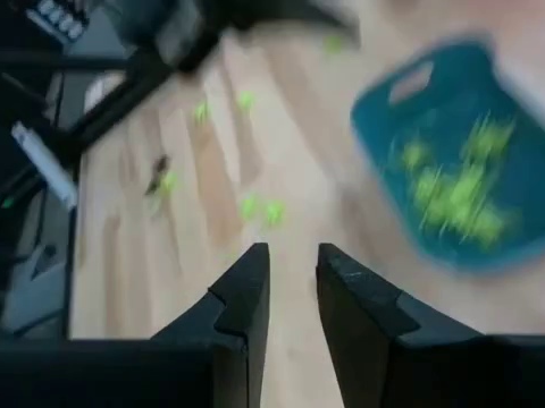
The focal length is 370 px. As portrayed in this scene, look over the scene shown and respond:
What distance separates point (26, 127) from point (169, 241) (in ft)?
1.150

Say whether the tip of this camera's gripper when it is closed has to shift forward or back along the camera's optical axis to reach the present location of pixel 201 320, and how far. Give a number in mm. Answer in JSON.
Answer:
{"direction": "back", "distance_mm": 46}

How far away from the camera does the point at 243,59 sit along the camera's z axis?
1.606 feet

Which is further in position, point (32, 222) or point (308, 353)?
point (32, 222)

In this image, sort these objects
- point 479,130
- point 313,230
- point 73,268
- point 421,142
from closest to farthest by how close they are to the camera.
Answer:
point 479,130 < point 421,142 < point 313,230 < point 73,268

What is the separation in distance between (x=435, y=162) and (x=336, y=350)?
0.231m

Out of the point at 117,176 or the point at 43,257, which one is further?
the point at 43,257

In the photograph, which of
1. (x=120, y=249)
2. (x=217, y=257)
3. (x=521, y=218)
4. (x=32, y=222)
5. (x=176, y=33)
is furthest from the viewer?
(x=32, y=222)

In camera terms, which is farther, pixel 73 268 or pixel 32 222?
pixel 32 222

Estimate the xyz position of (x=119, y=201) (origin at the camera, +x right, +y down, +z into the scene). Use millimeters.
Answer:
(-214, -4, 513)

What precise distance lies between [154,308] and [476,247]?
307mm

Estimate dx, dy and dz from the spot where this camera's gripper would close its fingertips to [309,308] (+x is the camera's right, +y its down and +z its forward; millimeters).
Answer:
(21, 66, 186)

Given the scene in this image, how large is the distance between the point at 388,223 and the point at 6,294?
249.7 centimetres

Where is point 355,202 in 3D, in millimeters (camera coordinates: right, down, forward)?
(70, -2, 312)

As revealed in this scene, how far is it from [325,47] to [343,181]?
0.178 metres

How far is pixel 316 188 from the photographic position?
13.39 inches

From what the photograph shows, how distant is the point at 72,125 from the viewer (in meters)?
0.664

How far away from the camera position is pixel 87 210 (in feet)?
1.807

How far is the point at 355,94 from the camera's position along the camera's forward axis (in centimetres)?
36.1

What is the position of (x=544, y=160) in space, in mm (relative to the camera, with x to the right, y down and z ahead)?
(173, -28, 237)

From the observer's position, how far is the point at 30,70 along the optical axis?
52.7cm

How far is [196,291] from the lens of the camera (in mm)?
367

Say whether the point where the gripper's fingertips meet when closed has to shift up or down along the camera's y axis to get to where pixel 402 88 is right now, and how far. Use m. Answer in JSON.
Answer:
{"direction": "up", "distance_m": 0.105}

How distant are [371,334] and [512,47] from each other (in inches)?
12.60

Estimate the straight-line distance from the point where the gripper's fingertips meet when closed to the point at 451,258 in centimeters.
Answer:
17.9

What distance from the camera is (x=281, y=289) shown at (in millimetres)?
317

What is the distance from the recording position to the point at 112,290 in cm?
43.9
